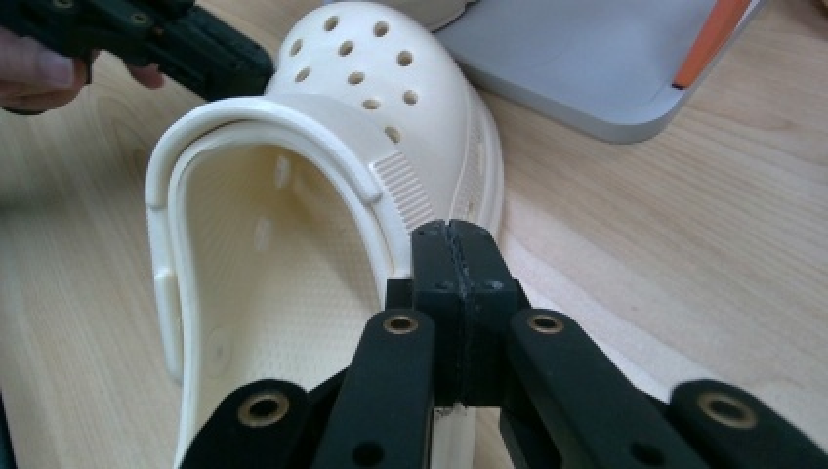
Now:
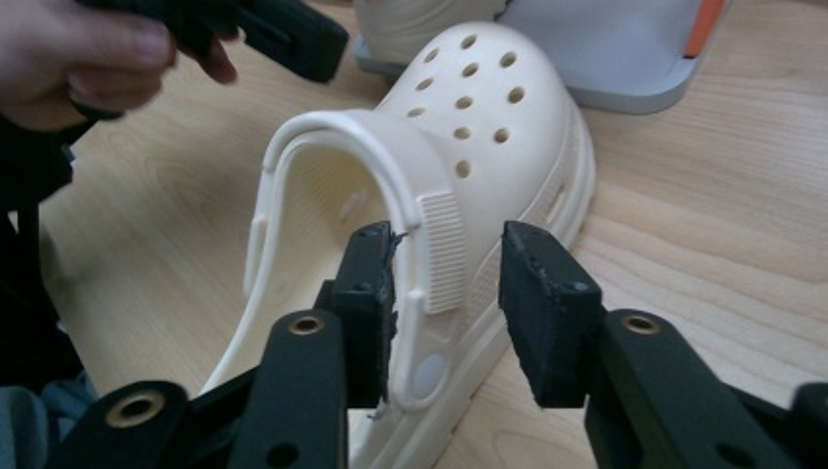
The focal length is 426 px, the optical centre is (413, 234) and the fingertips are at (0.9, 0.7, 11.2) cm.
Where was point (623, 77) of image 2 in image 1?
[602, 99]
